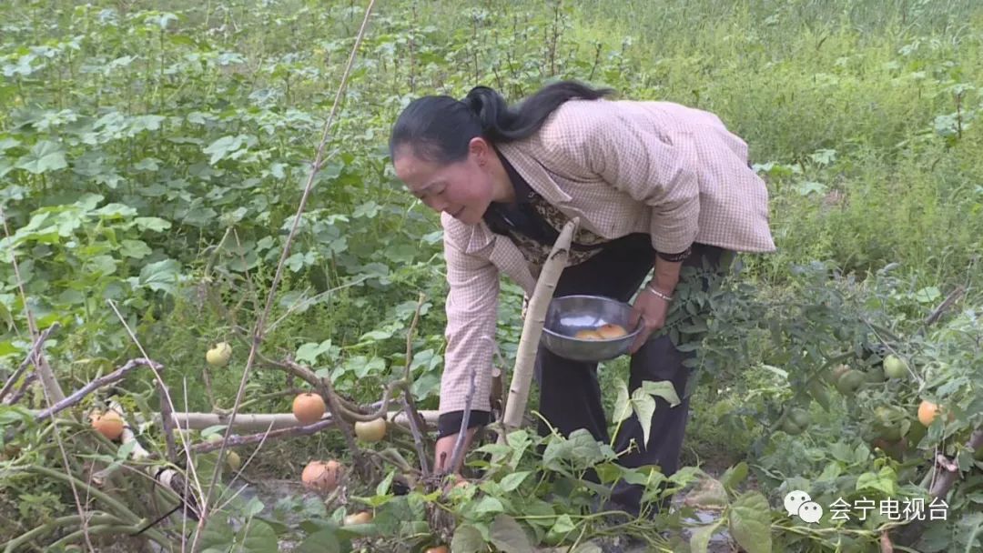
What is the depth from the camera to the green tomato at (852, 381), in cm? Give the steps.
Opposite edges: (836, 381), (866, 381)
True size parallel to the image plane ≈ 6.7 cm
Apparent size = 866 − 836 = 30 px
Focal length ≈ 1110 px
Depth = focal length × true size / apparent size = 1110 × 6.7 / 30 = 247.9 cm
